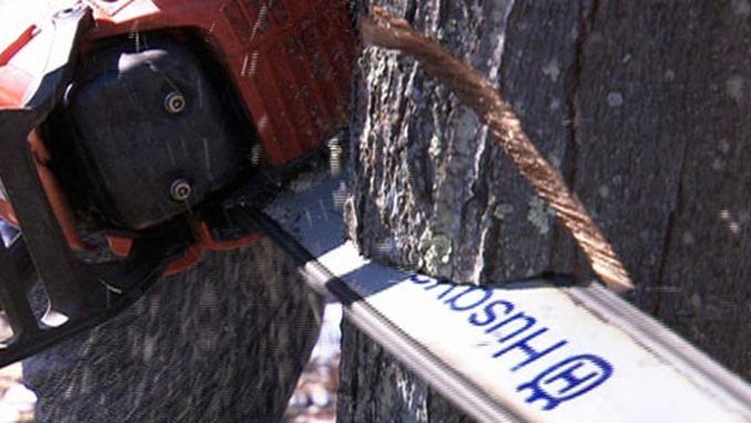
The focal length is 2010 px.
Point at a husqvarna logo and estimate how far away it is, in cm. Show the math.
Pixel: (522, 344)
Edges: (412, 275), (591, 390)
Size in pixels = sqrt((591 - 412)**2 + (390 - 275)**2) = 213 px
Real size ~ 11.5 cm
Distance from the camera = focal length * real size / size in pixels = 2010 * 11.5 / 213 = 108.5 cm
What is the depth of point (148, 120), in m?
1.335
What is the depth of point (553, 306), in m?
1.115
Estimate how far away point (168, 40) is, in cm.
135.0
